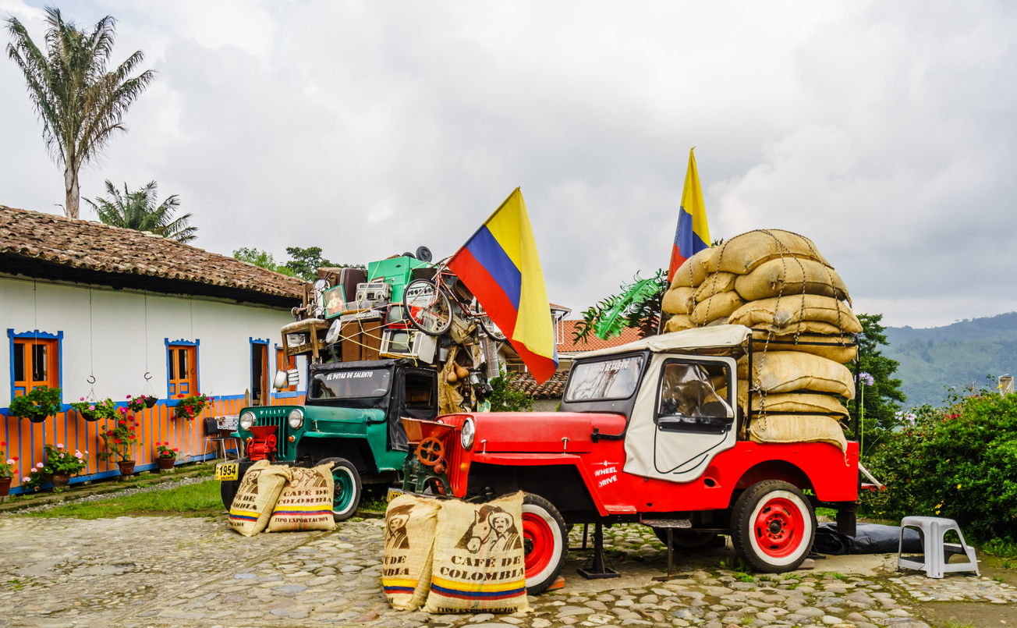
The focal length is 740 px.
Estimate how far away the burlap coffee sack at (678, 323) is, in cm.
775.8
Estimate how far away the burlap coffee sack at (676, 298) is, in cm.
772.7
